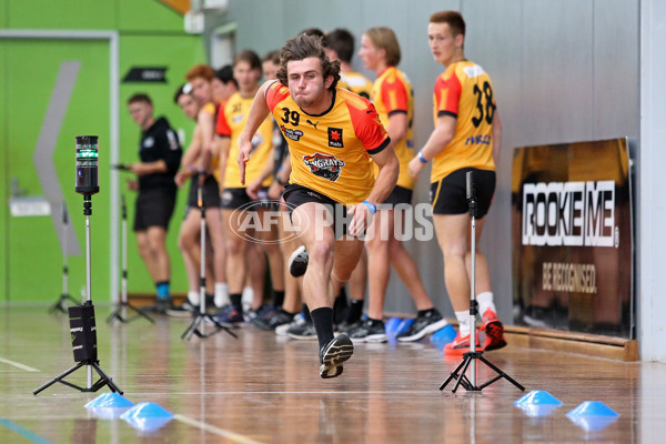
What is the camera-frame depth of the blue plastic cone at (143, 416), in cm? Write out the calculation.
Opposite edges: (120, 416), (174, 416)
Real size across the line of sight ≈ 21.9 cm
Size in the image = 174 - 120 = 54 px
Focal length ≈ 2290 px
Distance = focal length * real size / size in the image = 2290 * 21.9 / 54 = 928.7 cm
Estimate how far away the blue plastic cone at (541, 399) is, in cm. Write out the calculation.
Opposite edges: (514, 403), (561, 401)
Real size across the line of sight ≈ 21.2 cm
Size in the image = sqrt((561 - 514)^2 + (403 - 401)^2) = 47 px
Distance = focal length * real size / size in the image = 2290 * 21.2 / 47 = 1032.9 cm
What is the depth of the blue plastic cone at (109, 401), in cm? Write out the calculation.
Opposite edges: (85, 406), (134, 404)
Real size across the line of sight ≈ 21.3 cm
Size in the image = sqrt((134 - 85)^2 + (406 - 404)^2) = 49 px
Distance = focal length * real size / size in the image = 2290 * 21.3 / 49 = 995.4 cm
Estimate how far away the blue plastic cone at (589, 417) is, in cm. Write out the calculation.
Opposite edges: (566, 415), (619, 415)
Real size across the line of sight ≈ 21.9 cm
Size in the image = 619 - 566 = 53 px
Distance = focal length * real size / size in the image = 2290 * 21.9 / 53 = 946.2 cm
